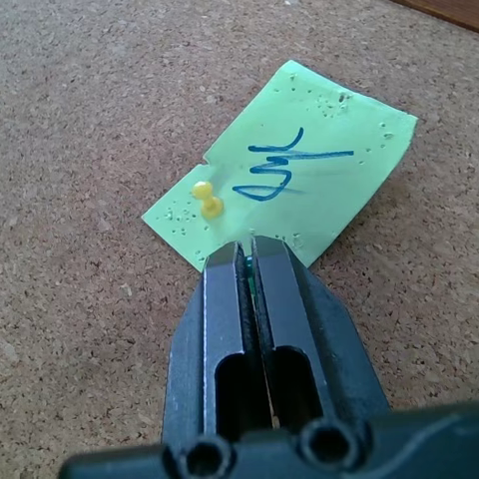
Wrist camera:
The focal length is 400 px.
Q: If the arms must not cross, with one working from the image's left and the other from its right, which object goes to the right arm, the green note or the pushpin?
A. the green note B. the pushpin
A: A
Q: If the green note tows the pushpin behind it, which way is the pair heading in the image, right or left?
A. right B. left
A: A
